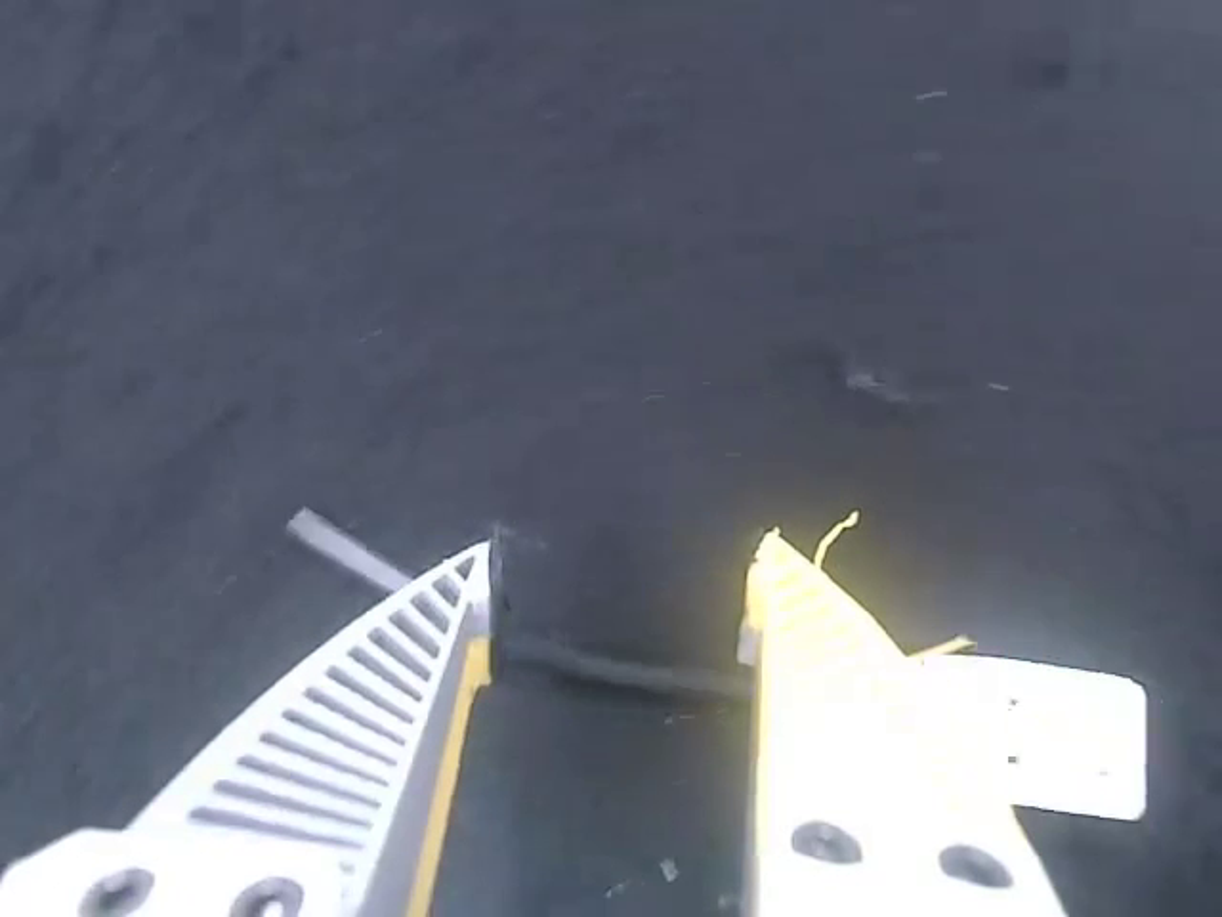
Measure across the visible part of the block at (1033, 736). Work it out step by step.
Actual span ≈ 3.1 cm
Edges: (1023, 804), (1044, 664)
Span in pixels = √((1044 − 1023)² + (804 − 664)²) = 142 px
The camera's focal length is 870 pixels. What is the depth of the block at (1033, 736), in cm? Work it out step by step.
Depth = focal length × actual span ÷ span in pixels = 870 × 3.1 ÷ 142 = 19.0 cm
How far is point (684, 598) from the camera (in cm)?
18.7
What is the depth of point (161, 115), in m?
0.188
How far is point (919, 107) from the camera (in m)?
0.237
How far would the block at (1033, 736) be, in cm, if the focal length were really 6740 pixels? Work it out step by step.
Depth = focal length × actual span ÷ span in pixels = 6740 × 3.1 ÷ 142 = 147.1 cm
